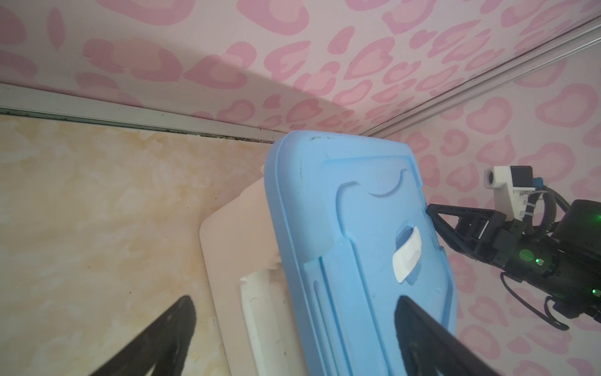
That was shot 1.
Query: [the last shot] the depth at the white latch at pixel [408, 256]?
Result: Along the camera's viewing axis, the white latch at pixel [408, 256] is 22.3 cm out.
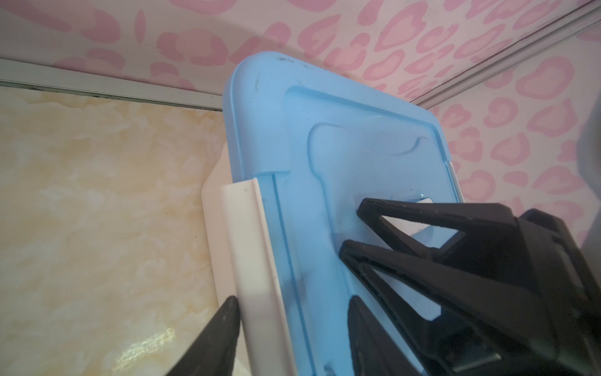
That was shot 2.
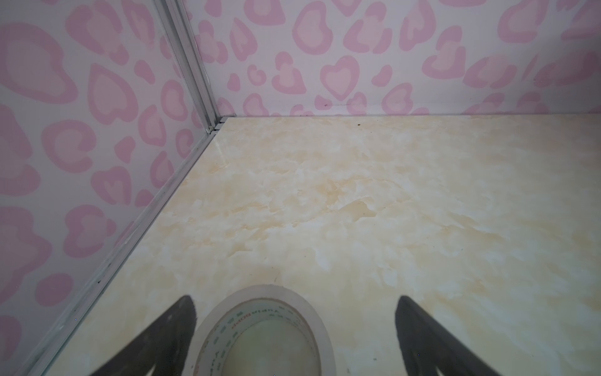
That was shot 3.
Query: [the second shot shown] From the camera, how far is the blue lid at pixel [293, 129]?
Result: The distance between the camera and the blue lid at pixel [293, 129] comes out to 12.5 cm.
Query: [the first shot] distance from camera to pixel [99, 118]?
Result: Pixel [99, 118] has a depth from the camera of 21.8 cm.
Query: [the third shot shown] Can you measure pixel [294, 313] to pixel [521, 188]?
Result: Pixel [294, 313] and pixel [521, 188] are 30.6 cm apart.
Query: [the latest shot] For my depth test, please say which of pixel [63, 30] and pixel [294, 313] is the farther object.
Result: Of pixel [63, 30] and pixel [294, 313], the one farther from the camera is pixel [63, 30].
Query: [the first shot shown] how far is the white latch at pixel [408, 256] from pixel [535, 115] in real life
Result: Pixel [535, 115] and the white latch at pixel [408, 256] are 45.0 cm apart.
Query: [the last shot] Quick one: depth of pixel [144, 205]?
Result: Looking through the camera, pixel [144, 205] is about 36.0 cm away.
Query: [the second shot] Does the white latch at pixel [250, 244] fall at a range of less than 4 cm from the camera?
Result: No.
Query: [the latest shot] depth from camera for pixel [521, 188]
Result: Seen from the camera, pixel [521, 188] lies at a depth of 25.4 cm.
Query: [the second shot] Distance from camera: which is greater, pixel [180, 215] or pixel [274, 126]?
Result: Seen from the camera, of pixel [180, 215] and pixel [274, 126] the further one is pixel [180, 215].
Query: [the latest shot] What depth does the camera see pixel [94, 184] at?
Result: Seen from the camera, pixel [94, 184] lies at a depth of 28.4 cm.
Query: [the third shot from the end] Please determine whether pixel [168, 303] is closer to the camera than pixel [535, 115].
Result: Yes.
